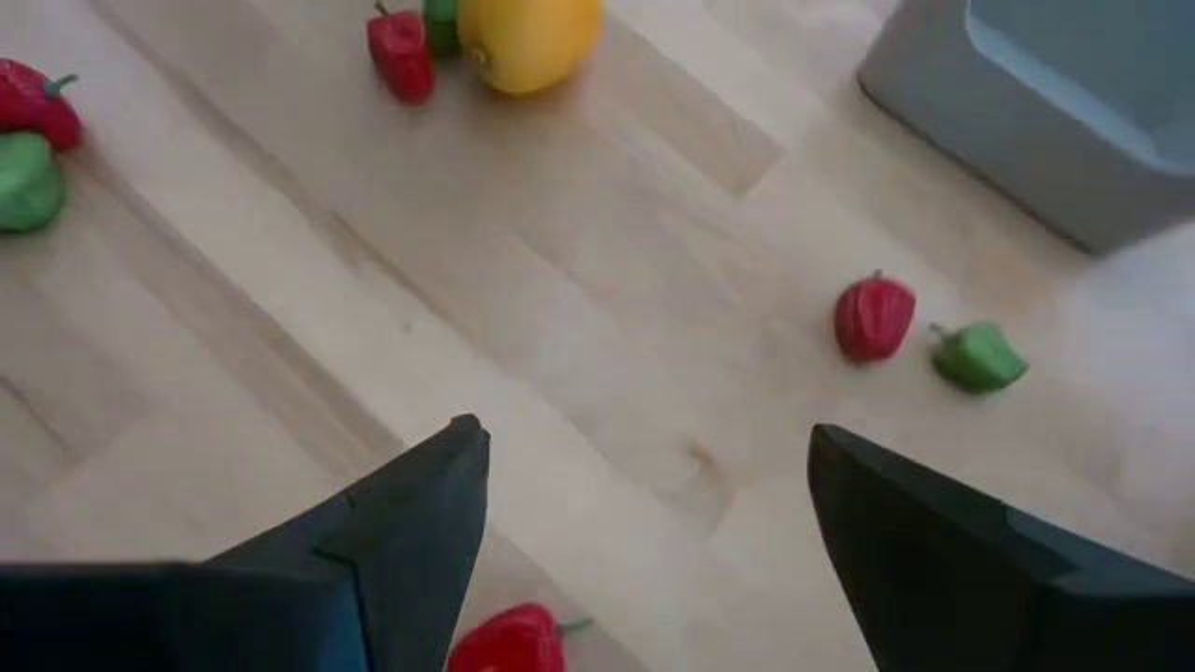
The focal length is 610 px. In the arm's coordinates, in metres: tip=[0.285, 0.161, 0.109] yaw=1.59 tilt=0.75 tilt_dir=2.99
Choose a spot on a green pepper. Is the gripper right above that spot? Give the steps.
Green pepper: pixel (30, 180)
Spot straight below the gripper: (577, 513)
Error right in the picture ≈ -0.199 m
Error up in the picture ≈ 0.108 m
Picture right, in the arm's axes = (cos(yaw), sin(yaw)) = (cos(1.59), sin(1.59)) = (-0.019, 1.000)
Picture up, in the arm's axes = (-sin(yaw), cos(yaw)) = (-1.000, -0.019)
Move = error right × picture right + error up × picture up = -0.199 × (-0.019, 1.000) + 0.108 × (-1.000, -0.019) = (-0.104, -0.201) m
New position = tip + move = (0.285, 0.161) + (-0.104, -0.201) = (0.181, -0.040) m
Distance to move = √((-0.104)² + (-0.201)²) = 0.226 m
Lined up (within 0.02 m)? 0.226 ≥ 0.02, so no
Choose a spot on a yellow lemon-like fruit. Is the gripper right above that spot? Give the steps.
Yellow lemon-like fruit: pixel (529, 38)
Spot straight below the gripper: (577, 513)
Error right in the picture ≈ -0.028 m
Error up in the picture ≈ 0.189 m
Picture right, in the arm's axes = (cos(yaw), sin(yaw)) = (cos(1.59), sin(1.59)) = (-0.019, 1.000)
Picture up, in the arm's axes = (-sin(yaw), cos(yaw)) = (-1.000, -0.019)
Move = error right × picture right + error up × picture up = -0.028 × (-0.019, 1.000) + 0.189 × (-1.000, -0.019) = (-0.188, -0.032) m
New position = tip + move = (0.285, 0.161) + (-0.188, -0.032) = (0.097, 0.129) m
Distance to move = √((-0.188)² + (-0.032)²) = 0.191 m
Lined up (within 0.02 m)? 0.191 ≥ 0.02, so no
